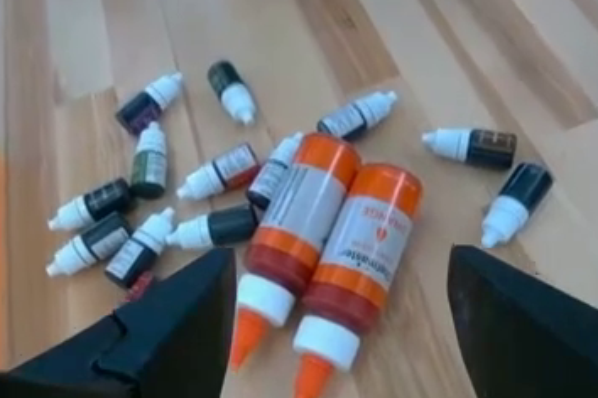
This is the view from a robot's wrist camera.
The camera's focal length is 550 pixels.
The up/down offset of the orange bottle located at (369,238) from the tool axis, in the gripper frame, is 54 mm down.
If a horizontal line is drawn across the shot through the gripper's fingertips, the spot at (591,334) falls below it.
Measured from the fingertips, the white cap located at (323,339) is 131 mm away.
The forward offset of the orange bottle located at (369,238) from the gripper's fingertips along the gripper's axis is 127 mm.
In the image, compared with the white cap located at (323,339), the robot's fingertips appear higher.
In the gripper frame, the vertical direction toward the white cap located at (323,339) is down.
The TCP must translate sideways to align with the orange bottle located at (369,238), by 22 mm right.
